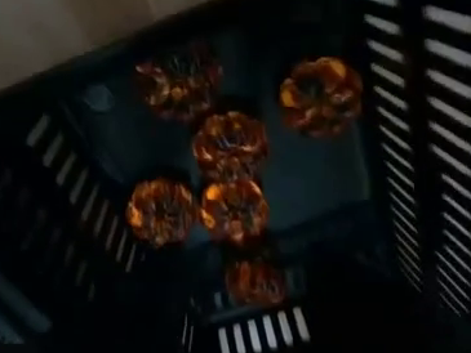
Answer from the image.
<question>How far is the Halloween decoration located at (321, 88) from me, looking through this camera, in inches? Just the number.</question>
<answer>4.8</answer>
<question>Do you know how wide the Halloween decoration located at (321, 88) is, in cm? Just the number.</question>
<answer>2.3</answer>
